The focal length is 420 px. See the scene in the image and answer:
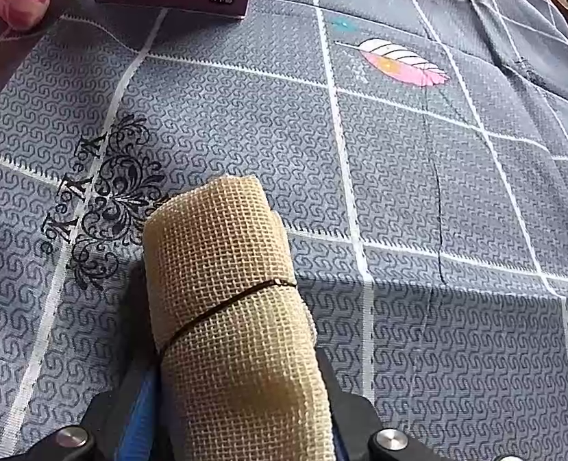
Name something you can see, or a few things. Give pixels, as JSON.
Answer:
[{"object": "beige mesh roll", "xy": [233, 344]}]

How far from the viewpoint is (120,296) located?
0.123m

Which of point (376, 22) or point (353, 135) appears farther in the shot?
point (376, 22)

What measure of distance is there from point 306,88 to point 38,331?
0.177 m

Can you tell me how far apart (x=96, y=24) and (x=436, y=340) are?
8.85 inches

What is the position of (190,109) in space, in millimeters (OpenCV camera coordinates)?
(-42, -56, 184)

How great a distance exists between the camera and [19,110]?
0.476ft

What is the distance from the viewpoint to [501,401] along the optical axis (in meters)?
0.134

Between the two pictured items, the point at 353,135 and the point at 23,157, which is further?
the point at 353,135

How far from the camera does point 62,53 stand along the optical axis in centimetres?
17.2

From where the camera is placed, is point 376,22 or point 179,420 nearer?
point 179,420

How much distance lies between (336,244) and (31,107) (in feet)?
0.453

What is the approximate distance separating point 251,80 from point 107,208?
0.109 m

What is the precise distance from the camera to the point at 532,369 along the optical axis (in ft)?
0.477

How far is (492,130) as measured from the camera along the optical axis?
24.6 cm

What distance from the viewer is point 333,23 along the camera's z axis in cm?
27.4

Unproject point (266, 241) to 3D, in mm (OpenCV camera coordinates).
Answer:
(-4, 3, 106)

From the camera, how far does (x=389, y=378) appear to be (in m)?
0.130
